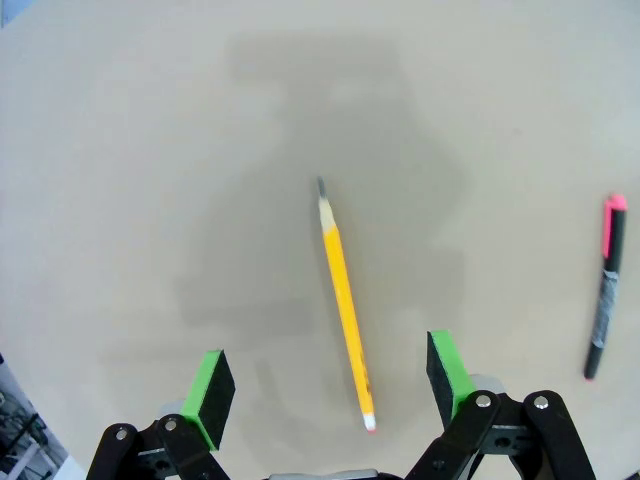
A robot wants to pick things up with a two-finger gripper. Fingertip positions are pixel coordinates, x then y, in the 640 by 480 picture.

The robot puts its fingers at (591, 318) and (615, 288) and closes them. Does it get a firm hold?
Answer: No

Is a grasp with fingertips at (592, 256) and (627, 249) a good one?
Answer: Yes

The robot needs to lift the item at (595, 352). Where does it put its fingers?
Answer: [[588, 301], [620, 292]]

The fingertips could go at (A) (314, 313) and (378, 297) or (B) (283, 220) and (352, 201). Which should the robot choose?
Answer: A

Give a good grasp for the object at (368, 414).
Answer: [[324, 332], [378, 322]]

